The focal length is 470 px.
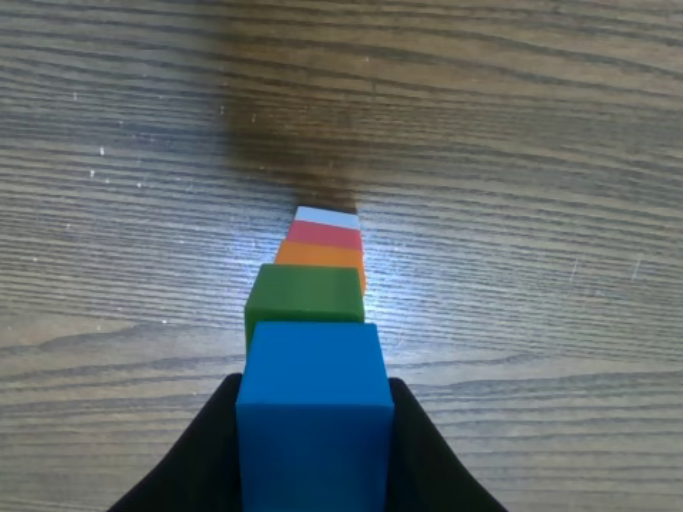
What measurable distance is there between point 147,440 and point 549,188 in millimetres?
228

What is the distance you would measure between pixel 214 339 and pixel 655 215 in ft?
0.655

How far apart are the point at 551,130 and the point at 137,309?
0.195 meters

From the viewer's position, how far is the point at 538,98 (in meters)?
0.186

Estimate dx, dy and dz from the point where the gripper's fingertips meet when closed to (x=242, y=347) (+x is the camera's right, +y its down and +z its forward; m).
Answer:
(-0.041, 0.012, 0.120)

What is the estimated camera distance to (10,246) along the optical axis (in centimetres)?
20.0

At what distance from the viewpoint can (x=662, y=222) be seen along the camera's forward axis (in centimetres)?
20.4

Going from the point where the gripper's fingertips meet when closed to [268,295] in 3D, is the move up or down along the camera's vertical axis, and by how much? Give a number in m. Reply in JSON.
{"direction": "up", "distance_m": 0.022}

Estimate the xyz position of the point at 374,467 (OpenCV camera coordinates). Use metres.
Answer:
(0.006, 0.037, 0.080)

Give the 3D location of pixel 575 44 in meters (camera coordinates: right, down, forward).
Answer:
(0.087, -0.079, 0.181)

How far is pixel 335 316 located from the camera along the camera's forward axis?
10.2cm

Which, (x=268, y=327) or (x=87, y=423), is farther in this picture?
(x=87, y=423)

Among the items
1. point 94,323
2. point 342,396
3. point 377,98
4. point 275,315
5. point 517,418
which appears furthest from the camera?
point 517,418

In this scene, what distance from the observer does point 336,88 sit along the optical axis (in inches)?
7.20

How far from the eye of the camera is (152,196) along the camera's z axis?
0.639ft

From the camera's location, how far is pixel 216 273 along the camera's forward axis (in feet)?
0.679

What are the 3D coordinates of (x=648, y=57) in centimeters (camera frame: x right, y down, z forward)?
(11.4, -7.4, 18.3)

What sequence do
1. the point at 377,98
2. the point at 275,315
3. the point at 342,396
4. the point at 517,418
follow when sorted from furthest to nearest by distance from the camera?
1. the point at 517,418
2. the point at 377,98
3. the point at 275,315
4. the point at 342,396

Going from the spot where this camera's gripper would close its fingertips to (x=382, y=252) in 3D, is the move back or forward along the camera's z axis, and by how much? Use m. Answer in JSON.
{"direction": "forward", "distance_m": 0.107}

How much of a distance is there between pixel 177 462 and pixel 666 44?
0.704 feet

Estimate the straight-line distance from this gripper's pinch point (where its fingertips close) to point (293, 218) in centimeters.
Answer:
11.2

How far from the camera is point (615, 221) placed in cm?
20.3

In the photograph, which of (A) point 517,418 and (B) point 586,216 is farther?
(A) point 517,418

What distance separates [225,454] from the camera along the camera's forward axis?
6.9 centimetres

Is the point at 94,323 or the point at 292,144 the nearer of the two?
the point at 292,144

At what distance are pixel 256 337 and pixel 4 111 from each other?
170 millimetres

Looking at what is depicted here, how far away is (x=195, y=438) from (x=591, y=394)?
22.0 centimetres
